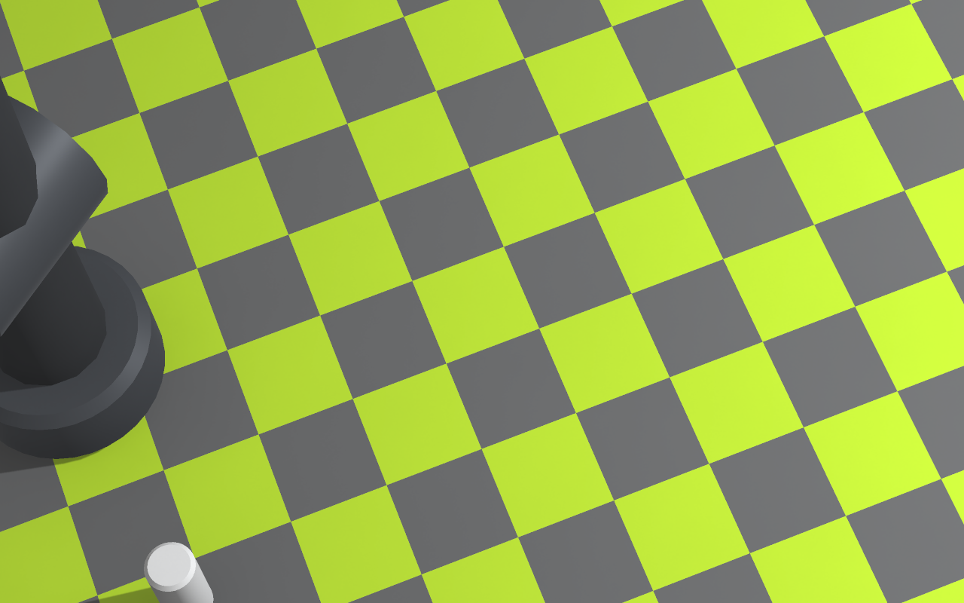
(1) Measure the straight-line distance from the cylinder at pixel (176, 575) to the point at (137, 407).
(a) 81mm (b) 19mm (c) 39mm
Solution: a
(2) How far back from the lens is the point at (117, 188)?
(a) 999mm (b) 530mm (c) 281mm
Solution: a
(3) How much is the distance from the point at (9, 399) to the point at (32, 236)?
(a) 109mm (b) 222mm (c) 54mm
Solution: a
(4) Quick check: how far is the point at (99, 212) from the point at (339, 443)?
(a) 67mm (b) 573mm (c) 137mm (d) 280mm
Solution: c
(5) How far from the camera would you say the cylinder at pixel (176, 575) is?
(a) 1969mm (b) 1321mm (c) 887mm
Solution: c
